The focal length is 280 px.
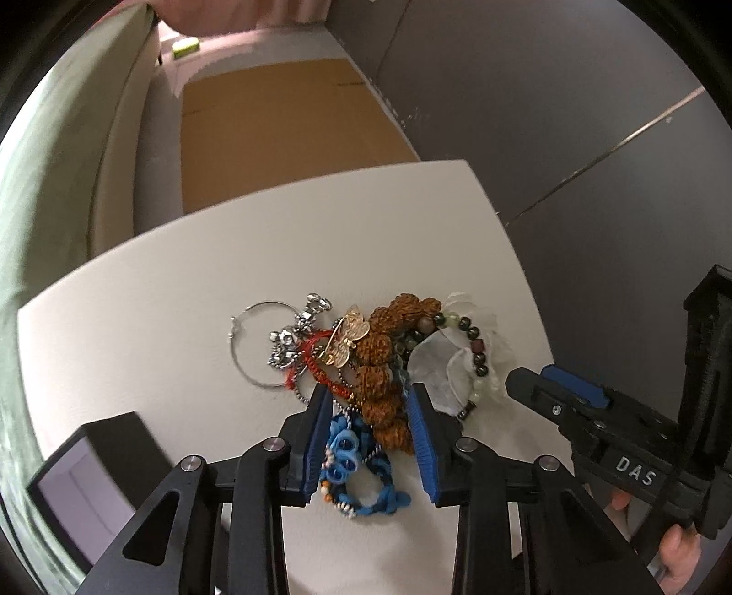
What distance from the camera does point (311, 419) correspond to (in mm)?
90

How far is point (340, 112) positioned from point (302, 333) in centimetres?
87.7

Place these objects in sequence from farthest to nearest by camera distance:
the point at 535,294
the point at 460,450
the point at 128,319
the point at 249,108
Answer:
the point at 249,108, the point at 535,294, the point at 128,319, the point at 460,450

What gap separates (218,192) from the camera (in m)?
0.587

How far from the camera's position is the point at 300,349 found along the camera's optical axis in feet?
0.499

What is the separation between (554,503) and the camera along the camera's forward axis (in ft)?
0.158

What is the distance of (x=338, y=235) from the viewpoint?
0.177 meters

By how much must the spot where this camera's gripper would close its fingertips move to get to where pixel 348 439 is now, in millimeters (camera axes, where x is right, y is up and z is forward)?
(-10, -30, 9)

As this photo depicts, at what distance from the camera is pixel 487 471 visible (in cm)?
6.4

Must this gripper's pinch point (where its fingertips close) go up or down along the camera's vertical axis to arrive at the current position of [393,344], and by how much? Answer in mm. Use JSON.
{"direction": "up", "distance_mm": 21}

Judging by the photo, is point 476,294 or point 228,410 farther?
point 476,294

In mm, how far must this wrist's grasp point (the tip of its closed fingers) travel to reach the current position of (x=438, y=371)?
44

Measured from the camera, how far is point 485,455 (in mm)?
71

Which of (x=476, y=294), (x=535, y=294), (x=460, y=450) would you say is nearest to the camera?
(x=460, y=450)

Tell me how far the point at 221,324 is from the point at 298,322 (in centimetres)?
4.7

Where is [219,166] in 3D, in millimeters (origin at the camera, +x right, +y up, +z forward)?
(-397, 402, 597)

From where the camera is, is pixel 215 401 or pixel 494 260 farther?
pixel 494 260

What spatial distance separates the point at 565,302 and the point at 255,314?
1.934 ft

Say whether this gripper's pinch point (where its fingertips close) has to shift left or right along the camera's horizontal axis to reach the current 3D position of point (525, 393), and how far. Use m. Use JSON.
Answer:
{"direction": "right", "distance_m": 0.083}

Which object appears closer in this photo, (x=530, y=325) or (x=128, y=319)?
(x=128, y=319)

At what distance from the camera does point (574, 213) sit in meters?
0.404

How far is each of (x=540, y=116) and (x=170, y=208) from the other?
33.96 inches

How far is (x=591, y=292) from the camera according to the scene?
16.68 inches

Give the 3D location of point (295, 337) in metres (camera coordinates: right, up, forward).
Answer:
(-0.040, -0.011, 0.151)

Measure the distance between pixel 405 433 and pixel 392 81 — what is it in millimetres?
1011

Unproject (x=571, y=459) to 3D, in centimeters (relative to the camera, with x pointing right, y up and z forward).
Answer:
(19.6, -13.7, 19.5)

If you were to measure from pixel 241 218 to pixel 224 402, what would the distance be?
4.51 inches
